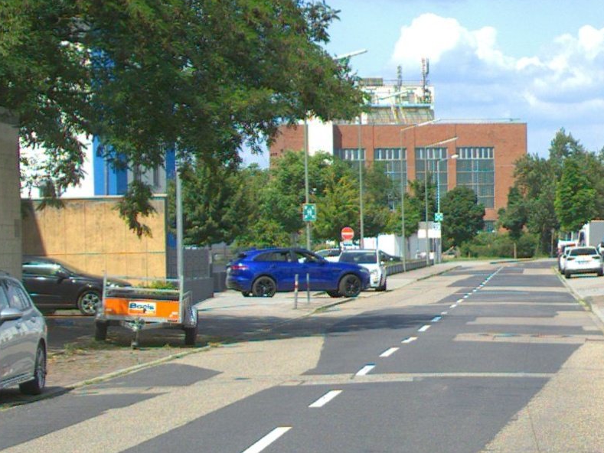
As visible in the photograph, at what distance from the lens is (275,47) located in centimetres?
4826

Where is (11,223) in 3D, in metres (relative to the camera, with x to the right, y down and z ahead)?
(-4.95, -0.06, 45.19)

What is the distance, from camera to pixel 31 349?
93.9ft

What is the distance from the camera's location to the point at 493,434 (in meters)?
21.4

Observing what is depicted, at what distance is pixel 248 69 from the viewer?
4703 cm

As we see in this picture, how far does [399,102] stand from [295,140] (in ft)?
9.90

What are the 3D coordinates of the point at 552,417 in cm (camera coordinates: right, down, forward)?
(225, 171, 2356)

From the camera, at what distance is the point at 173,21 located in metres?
44.3

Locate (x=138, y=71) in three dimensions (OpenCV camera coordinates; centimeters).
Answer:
(-279, -263, 4515)

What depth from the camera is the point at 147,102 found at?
45.7 metres

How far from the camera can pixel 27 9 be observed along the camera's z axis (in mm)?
44361

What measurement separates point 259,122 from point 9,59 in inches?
236

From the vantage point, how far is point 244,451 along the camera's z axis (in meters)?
20.1

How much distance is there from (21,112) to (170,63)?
9.12ft

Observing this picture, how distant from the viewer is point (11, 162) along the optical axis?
149 ft
